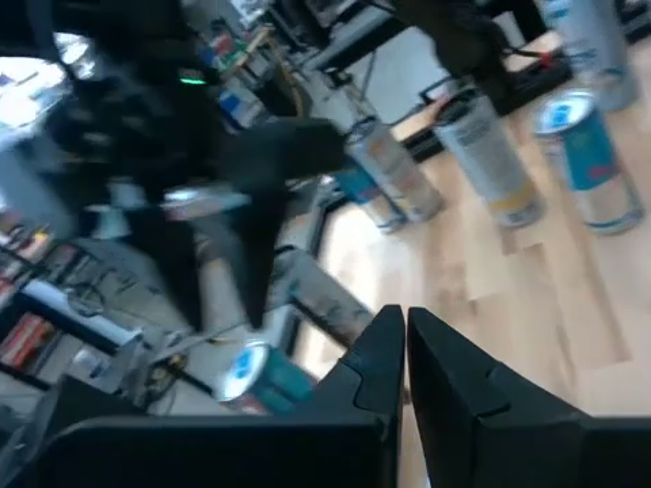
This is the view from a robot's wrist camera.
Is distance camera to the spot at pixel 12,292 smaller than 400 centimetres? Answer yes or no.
yes
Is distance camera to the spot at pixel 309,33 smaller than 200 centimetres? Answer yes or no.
yes
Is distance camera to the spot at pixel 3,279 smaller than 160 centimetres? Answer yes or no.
no
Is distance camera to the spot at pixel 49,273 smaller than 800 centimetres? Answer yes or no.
yes
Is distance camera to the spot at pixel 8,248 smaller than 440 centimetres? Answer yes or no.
yes
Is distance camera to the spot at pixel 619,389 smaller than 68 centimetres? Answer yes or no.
yes
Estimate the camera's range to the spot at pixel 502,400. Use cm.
approx. 6 centimetres
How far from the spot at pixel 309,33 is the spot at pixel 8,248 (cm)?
approx. 289 centimetres
